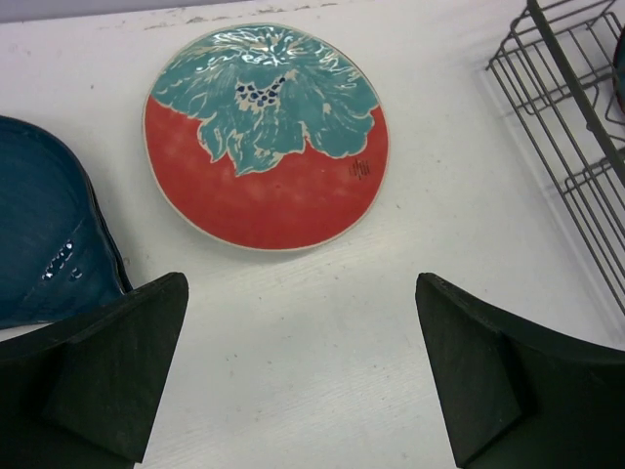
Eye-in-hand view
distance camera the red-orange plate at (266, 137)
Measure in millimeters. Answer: Roughly 343 mm.
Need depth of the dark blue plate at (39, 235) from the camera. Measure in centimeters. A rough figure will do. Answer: Depth: 30 cm.
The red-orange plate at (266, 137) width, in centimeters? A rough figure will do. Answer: Probably around 21 cm.
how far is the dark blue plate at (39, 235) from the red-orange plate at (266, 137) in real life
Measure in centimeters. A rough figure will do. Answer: 20 cm
